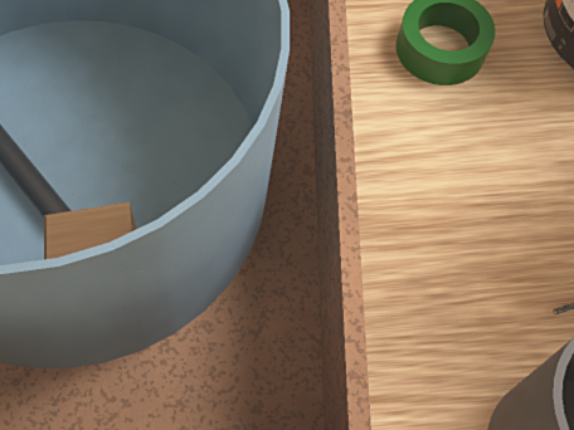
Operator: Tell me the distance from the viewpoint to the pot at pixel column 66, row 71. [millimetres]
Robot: 424
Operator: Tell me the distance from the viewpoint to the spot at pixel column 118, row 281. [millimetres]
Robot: 285
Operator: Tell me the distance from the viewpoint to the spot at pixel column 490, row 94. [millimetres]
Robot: 444
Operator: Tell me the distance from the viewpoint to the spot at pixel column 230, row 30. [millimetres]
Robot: 390
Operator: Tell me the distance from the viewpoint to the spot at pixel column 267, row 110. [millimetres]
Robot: 289
